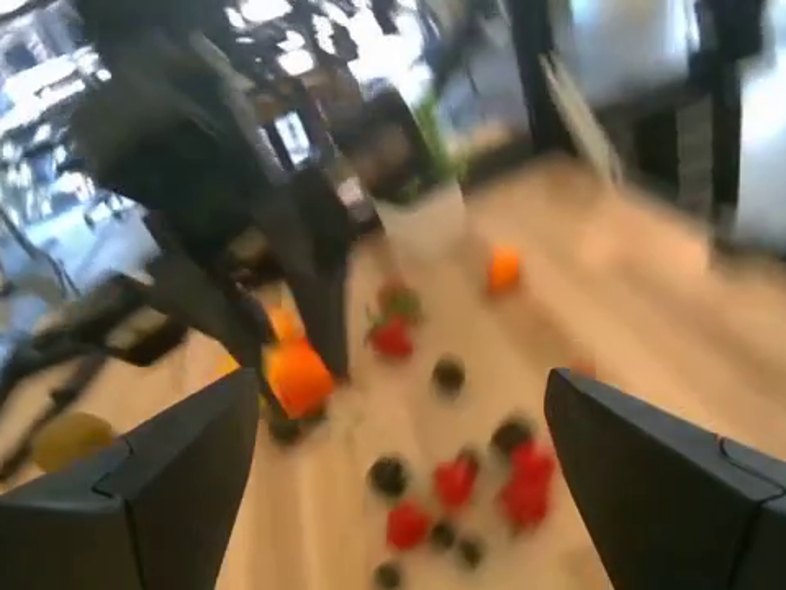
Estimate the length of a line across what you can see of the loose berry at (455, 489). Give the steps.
Real span ≈ 2.8 cm
Edges: (455, 459), (455, 508)
Span in pixels = 508 − 459 = 49 px
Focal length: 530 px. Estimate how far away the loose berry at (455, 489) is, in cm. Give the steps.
Distance = focal length × real span ÷ span in pixels = 530 × 2.8 ÷ 49 = 30.3 cm
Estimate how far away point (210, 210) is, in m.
0.226
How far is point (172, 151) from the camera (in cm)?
20.2
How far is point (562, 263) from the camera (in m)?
0.461
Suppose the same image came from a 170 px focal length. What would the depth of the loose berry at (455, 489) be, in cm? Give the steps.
Distance = focal length × real span ÷ span in pixels = 170 × 2.8 ÷ 49 = 9.7 cm
